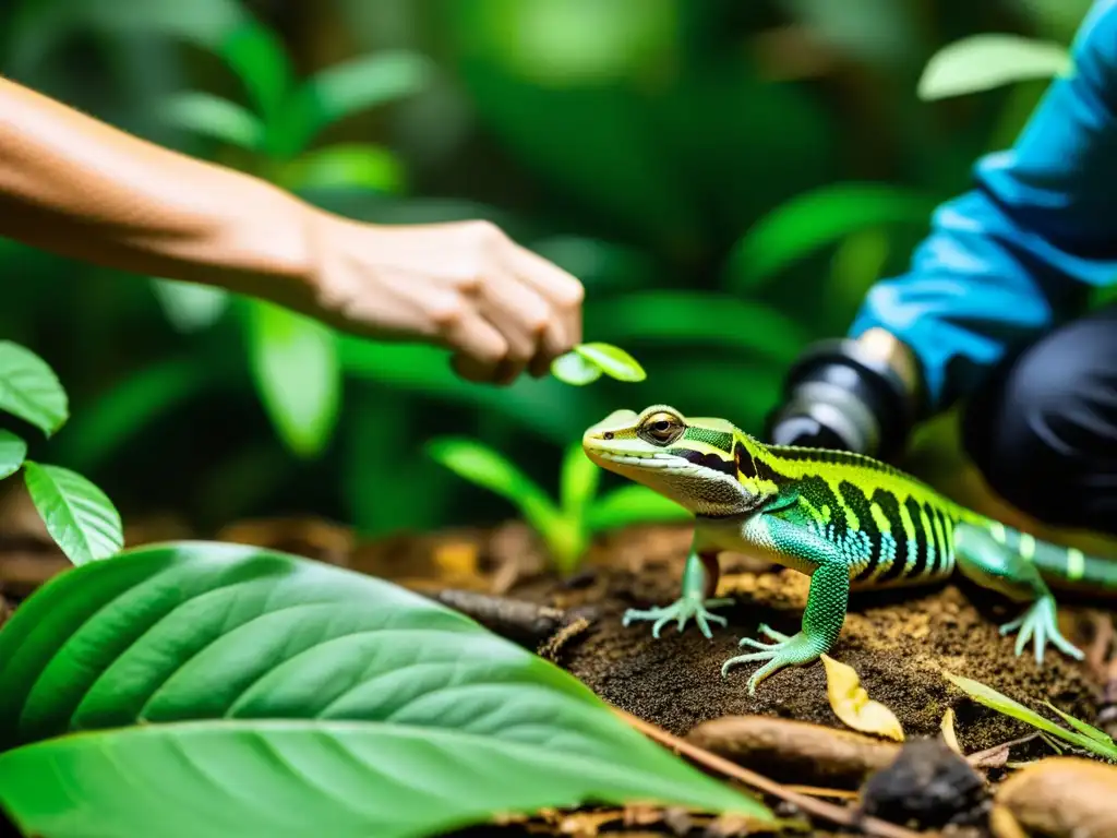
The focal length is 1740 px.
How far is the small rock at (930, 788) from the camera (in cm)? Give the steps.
Opposite edges: (862, 787), (984, 787)
True size ≈ 4.5 cm
Size in pixels = 984 - 862 = 122 px
Depth = focal length × true size / size in pixels = 1740 × 4.5 / 122 = 64.2 cm
